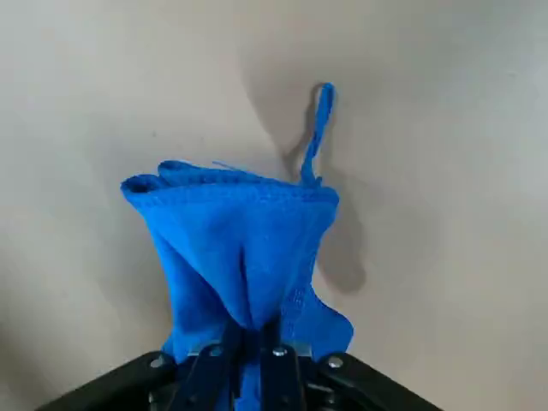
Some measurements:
Quick check: how far is point [108, 68] from the dishcloth located at [244, 247]? (in inches) Roughly is fine.
=> 6
What's the camera's distance to point [489, 380]? (in inches) Roughly is fine.
=> 10
Tell me which of the dishcloth located at [244, 247] and point [106, 318] is more distant from the lens.
=> point [106, 318]
Which is farther away in this picture, point [378, 31] or point [168, 345]?
=> point [378, 31]
How far is point [362, 260] away from point [426, 295]? (in inches) Roughly is fine.
=> 2
